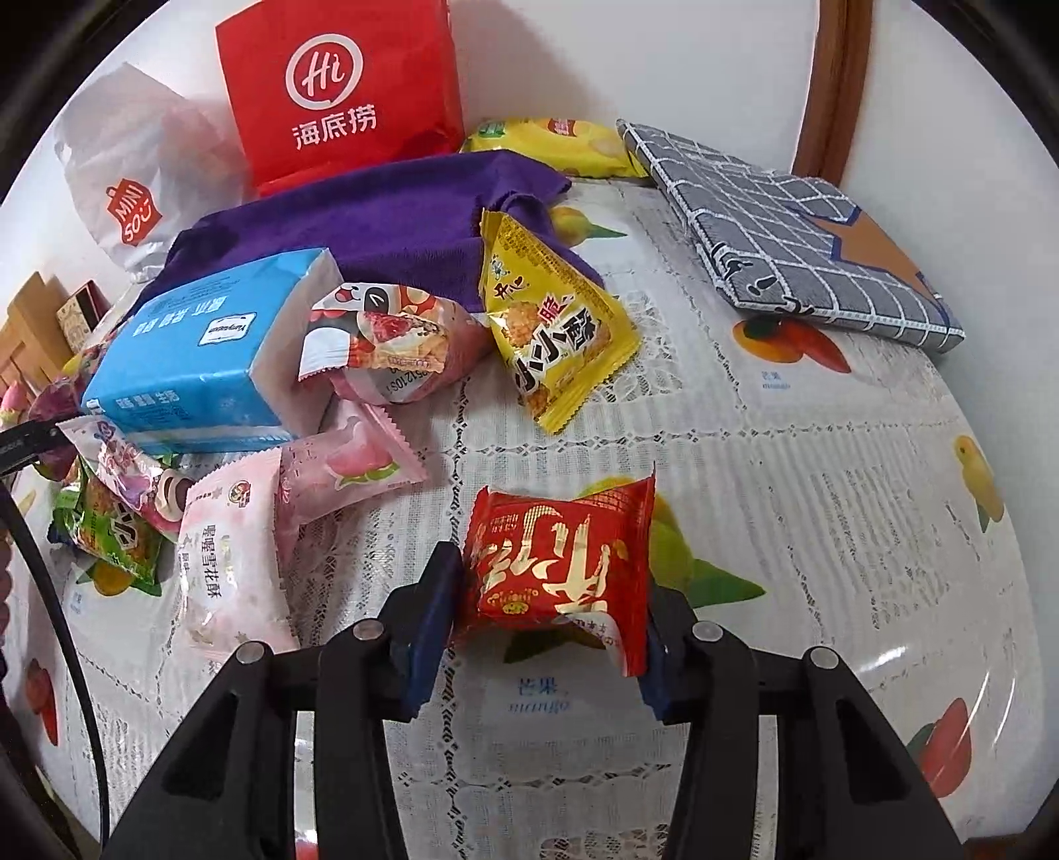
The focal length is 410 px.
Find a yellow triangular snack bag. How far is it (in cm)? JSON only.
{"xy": [556, 331], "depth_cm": 15.6}
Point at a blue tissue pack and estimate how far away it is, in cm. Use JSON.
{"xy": [199, 358], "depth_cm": 11.6}
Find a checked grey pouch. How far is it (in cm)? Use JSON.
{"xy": [795, 225], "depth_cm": 26.5}
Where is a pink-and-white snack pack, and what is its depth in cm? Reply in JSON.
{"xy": [391, 344], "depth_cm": 11.6}
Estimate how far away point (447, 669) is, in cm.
10.8
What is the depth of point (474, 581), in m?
0.10
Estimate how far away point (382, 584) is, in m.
0.13
